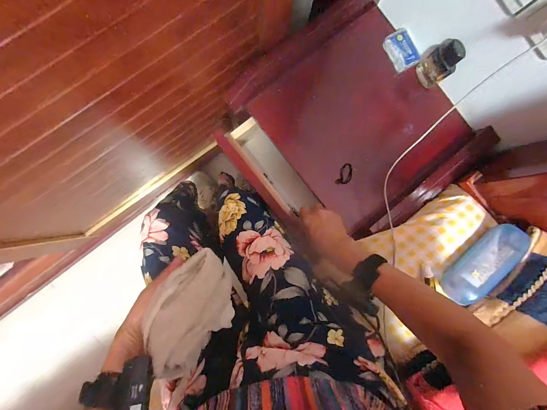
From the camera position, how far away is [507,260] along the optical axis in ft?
1.38

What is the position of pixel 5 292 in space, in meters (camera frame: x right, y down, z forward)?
(-0.862, 0.282, 0.872)

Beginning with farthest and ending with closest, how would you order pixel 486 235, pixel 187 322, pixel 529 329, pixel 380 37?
pixel 380 37 > pixel 486 235 > pixel 529 329 > pixel 187 322

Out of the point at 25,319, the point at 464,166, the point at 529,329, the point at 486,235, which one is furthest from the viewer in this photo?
the point at 25,319

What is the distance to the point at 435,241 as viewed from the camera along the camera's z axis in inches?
18.25

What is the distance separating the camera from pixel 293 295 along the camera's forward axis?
0.41m

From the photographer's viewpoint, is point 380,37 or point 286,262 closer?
point 286,262

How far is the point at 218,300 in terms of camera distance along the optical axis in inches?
13.94

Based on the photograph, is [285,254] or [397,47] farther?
[397,47]

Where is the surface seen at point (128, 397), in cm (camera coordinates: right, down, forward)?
(-16.6, 22.1, 30.7)

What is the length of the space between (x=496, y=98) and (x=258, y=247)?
570 mm

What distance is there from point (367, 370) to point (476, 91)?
58.6 centimetres

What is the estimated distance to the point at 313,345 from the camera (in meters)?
0.38

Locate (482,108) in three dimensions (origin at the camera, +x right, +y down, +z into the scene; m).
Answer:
(0.449, -0.208, 0.545)

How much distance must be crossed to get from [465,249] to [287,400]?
38.6 centimetres

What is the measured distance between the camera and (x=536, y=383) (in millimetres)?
244

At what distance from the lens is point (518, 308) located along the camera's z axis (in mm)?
390

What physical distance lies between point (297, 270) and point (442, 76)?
19.60 inches

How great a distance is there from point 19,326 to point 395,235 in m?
1.95

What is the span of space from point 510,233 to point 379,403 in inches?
14.03

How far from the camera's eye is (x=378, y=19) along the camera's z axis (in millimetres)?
565

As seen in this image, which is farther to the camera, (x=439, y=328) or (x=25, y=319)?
(x=25, y=319)

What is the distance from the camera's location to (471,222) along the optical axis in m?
0.47
